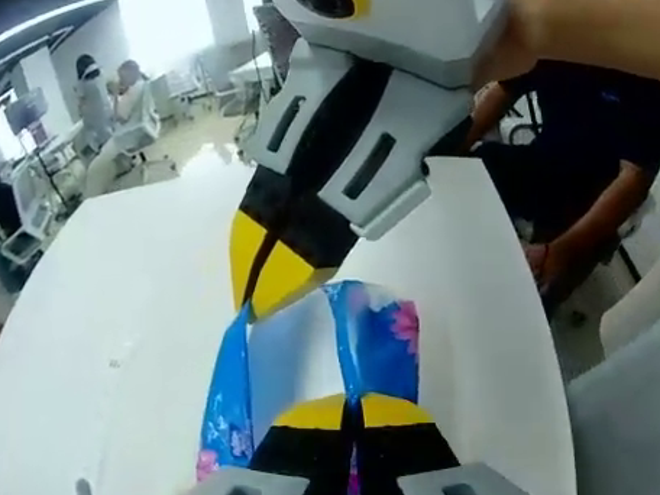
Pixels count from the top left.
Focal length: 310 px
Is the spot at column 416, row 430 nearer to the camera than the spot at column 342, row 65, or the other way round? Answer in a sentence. Comparing how far the spot at column 342, row 65 and the spot at column 416, row 430 are from the camera, the nearer is the spot at column 416, row 430.
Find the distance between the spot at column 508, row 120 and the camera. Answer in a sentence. The distance between the lens and the spot at column 508, row 120 is 93.3 centimetres.
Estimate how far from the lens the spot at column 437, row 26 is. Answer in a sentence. Looking through the camera, the spot at column 437, row 26 is about 6.6 centimetres away.
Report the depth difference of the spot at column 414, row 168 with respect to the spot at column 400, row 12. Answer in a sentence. In this image, the spot at column 414, row 168 is behind the spot at column 400, row 12 by roughly 3.2 centimetres.
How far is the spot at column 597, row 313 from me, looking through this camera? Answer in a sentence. Along the camera's viewing axis, the spot at column 597, row 313 is 100.4 centimetres out.
